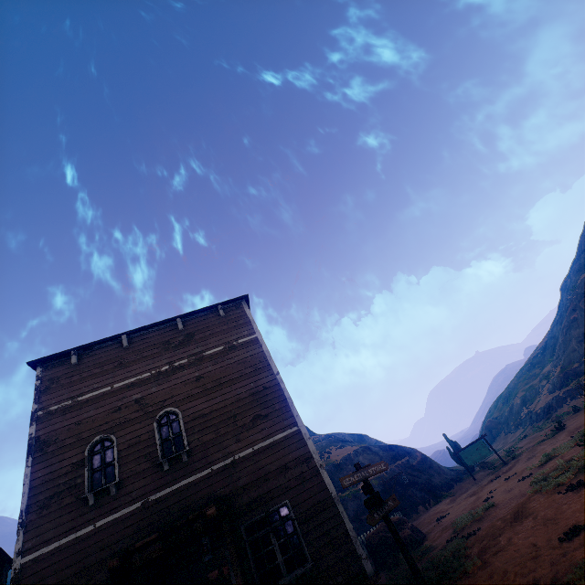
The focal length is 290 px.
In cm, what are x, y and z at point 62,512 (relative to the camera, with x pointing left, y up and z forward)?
(630, -602, 802)

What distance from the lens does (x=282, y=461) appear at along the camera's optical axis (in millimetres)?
9039

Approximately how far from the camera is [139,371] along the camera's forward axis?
1089 centimetres

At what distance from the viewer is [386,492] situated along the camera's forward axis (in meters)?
23.7

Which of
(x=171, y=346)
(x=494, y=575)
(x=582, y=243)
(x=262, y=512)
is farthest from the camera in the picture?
(x=582, y=243)

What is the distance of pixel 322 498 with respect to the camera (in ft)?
27.6

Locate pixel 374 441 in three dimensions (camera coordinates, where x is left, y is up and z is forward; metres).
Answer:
(-13.86, -25.17, 49.56)

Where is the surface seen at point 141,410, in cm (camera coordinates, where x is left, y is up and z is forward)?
(514, -402, 994)

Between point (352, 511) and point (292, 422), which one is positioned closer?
point (292, 422)

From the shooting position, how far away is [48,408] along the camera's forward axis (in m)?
9.88

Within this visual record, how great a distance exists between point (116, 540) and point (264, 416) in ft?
16.0

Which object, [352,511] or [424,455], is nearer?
[352,511]

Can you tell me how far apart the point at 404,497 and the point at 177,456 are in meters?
21.7

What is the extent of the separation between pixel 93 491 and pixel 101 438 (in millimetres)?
1527

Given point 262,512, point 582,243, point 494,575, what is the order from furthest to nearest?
point 582,243
point 262,512
point 494,575

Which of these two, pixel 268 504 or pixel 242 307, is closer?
pixel 268 504

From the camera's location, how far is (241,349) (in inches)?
460

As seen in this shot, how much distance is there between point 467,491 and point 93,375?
24468 mm

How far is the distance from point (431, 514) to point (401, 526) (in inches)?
226

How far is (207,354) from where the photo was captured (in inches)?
452

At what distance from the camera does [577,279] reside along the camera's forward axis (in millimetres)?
44906

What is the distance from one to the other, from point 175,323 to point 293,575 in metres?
9.19

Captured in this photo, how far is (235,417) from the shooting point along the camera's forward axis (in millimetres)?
9891
